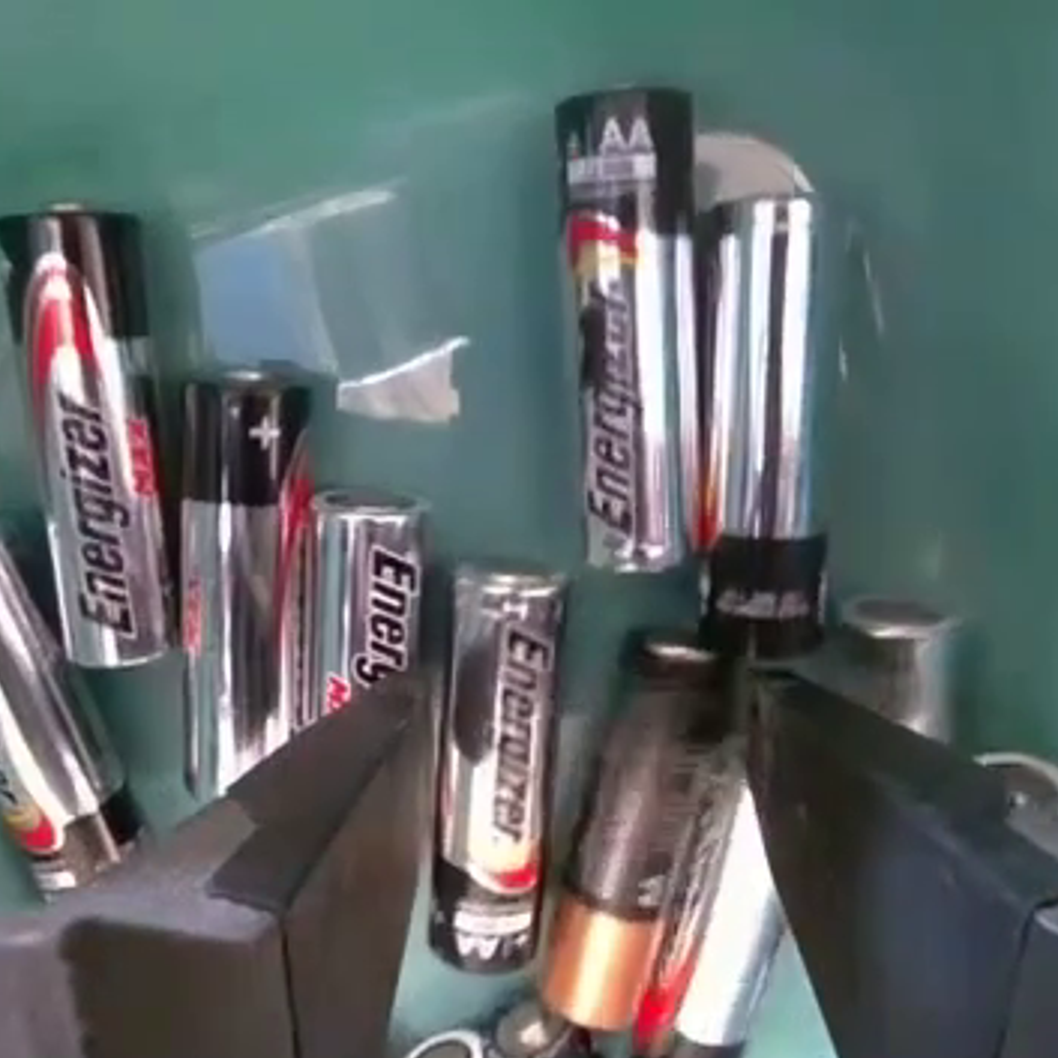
the silvery battery at pixel (x=621, y=124) physical width: 1.2cm
the silvery battery at pixel (x=621, y=124) tip-to-tip length: 4.7cm
the silver-and-black battery at pixel (x=250, y=406) range from camera: 9.8cm
